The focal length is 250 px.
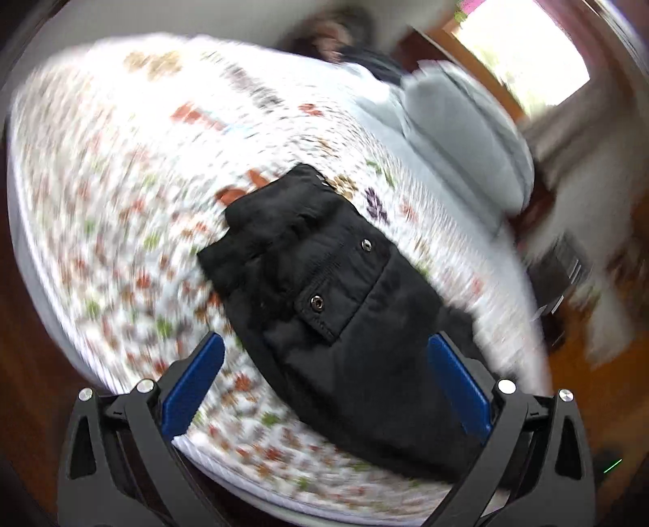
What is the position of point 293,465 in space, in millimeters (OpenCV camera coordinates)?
(-25, 150, 147)

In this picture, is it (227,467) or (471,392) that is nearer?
(471,392)

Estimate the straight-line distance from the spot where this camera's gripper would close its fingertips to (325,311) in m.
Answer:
0.051

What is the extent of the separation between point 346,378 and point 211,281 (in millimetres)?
121

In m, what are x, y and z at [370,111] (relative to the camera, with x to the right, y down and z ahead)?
(0.170, -0.598, 0.802)

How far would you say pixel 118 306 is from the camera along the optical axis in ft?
0.418

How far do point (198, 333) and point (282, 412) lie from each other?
0.281 ft

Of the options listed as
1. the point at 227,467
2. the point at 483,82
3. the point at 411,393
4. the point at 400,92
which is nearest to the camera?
the point at 227,467

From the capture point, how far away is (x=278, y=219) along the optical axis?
18.5cm

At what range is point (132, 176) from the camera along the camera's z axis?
164 millimetres

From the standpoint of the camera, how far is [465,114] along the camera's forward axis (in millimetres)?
709

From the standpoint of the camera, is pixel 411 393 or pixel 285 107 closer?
pixel 411 393

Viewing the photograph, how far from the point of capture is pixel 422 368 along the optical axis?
0.696 ft

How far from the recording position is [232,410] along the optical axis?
0.145m

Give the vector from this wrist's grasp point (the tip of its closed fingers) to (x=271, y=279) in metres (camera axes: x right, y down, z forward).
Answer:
(-0.037, -0.028, 0.043)

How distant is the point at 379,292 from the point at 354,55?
1.792 meters

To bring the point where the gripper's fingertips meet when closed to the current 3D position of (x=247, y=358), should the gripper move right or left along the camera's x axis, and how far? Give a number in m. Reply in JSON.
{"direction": "left", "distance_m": 0.056}

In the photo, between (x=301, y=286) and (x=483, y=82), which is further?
(x=483, y=82)

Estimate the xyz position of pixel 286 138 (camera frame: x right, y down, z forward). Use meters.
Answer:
(-0.059, -0.201, 0.344)

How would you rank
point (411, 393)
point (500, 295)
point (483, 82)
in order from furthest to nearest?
point (483, 82) → point (500, 295) → point (411, 393)

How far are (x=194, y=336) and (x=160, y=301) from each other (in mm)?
35

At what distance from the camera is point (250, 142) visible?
28.0 centimetres

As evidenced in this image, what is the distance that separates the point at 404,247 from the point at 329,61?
5.134 ft

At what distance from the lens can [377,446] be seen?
17.0 centimetres

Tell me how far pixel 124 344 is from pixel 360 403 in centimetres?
17.2

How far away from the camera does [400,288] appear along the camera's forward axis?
23.6 centimetres

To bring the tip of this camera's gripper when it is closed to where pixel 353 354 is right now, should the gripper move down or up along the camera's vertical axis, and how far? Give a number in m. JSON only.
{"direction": "down", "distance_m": 0.029}
